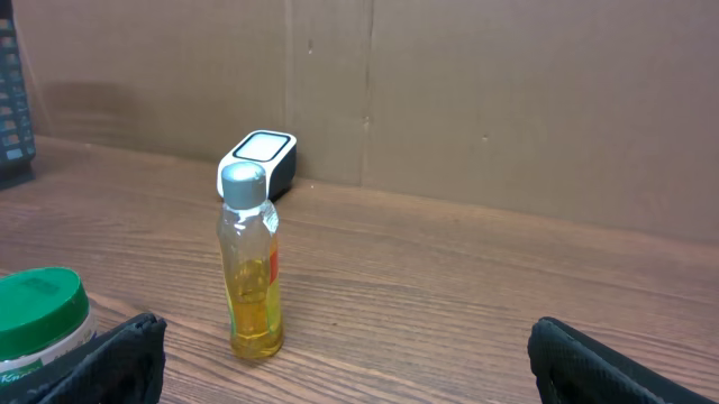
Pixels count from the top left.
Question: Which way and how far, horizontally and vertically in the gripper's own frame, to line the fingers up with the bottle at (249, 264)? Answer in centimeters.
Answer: 8.0 to the left and 8.5 down

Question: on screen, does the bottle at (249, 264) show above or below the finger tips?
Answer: Above.

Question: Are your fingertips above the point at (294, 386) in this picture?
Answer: Yes.

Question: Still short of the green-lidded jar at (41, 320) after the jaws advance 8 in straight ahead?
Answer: No.

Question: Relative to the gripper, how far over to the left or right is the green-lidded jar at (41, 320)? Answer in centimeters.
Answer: 19.8 to the left

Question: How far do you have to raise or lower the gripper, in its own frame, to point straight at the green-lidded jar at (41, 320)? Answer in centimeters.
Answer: 9.1 down

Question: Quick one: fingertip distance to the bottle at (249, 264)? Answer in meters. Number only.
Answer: 0.195

